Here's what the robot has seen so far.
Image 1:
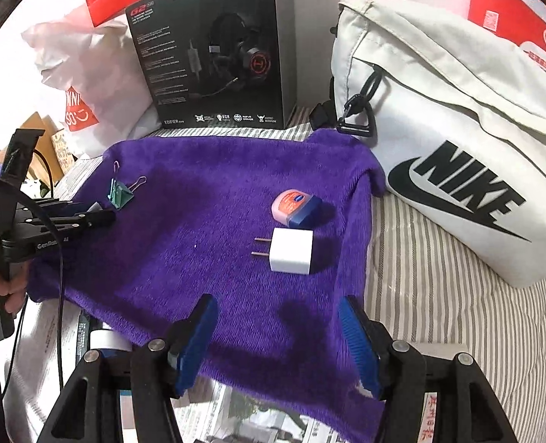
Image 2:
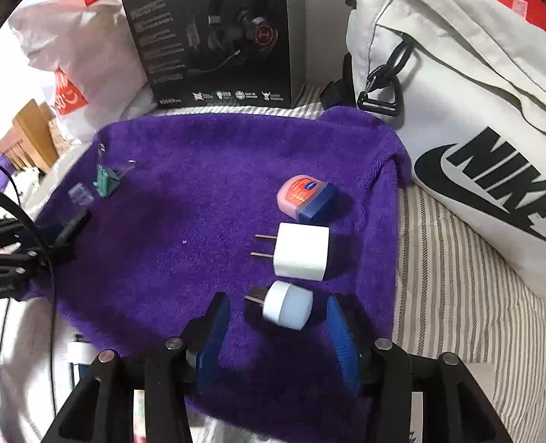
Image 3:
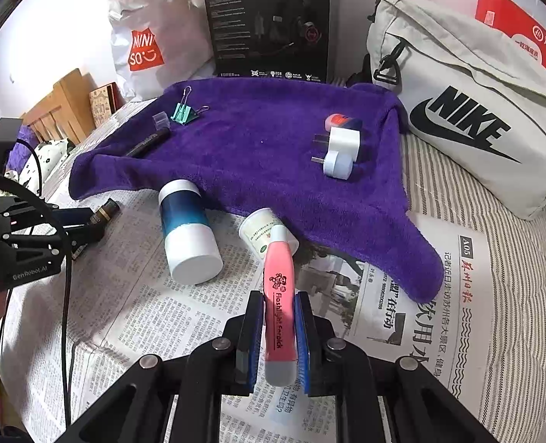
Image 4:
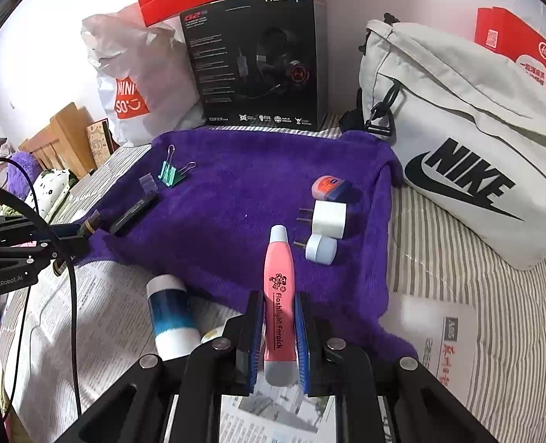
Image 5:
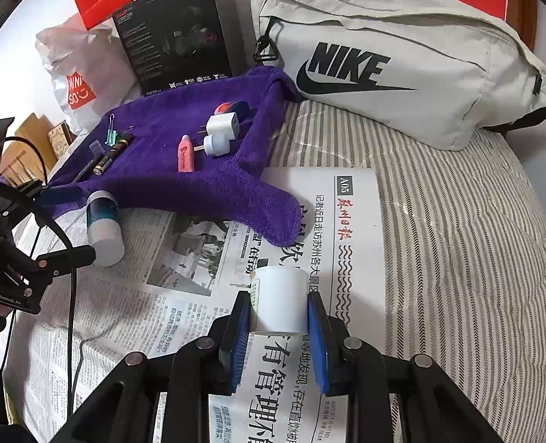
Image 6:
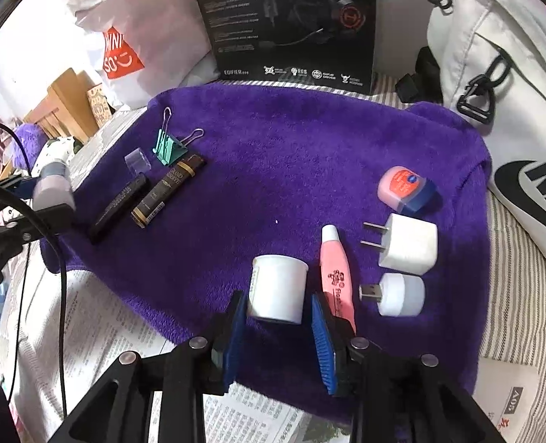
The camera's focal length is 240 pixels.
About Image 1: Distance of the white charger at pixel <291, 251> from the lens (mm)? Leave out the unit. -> 158
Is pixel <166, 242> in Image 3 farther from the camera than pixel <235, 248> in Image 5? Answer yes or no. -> No
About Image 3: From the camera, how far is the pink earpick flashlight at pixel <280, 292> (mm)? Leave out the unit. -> 116
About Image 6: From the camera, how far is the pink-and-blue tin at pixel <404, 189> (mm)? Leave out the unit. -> 133
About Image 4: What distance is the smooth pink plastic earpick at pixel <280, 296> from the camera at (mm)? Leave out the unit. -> 115
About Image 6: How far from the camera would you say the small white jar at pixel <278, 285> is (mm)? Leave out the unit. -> 106
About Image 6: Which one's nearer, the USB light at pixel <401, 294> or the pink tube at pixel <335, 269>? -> USB light
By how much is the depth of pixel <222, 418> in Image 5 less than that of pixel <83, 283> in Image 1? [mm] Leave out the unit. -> 83
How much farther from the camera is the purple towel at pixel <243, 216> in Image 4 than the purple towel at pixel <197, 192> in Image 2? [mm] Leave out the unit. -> 54
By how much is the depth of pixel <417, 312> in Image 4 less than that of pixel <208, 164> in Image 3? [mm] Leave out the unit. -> 74
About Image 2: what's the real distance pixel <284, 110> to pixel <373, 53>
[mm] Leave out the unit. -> 150
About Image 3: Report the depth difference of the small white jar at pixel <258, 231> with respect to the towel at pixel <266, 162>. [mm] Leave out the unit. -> -73
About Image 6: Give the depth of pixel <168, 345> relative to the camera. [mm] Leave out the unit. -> 128
